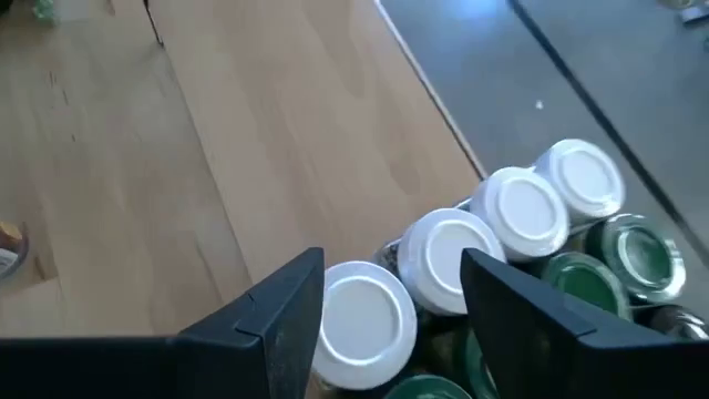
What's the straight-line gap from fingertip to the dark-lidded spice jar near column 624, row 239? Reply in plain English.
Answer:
The gap is 0.132m.
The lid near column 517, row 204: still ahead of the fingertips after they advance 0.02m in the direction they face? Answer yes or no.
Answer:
yes
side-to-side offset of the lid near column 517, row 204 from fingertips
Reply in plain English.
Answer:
Roughly 0.061m to the right.
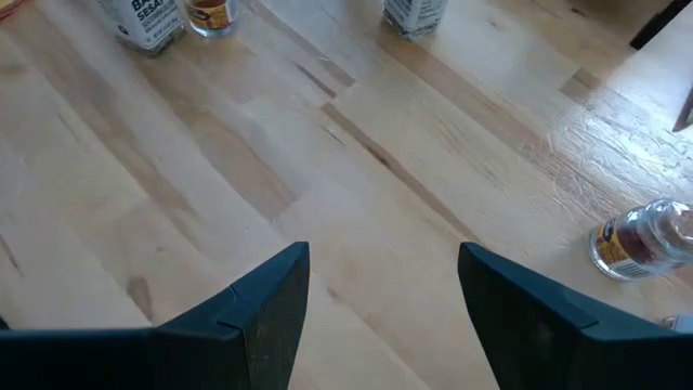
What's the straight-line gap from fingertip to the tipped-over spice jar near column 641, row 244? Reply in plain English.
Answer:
The gap is 0.192m.
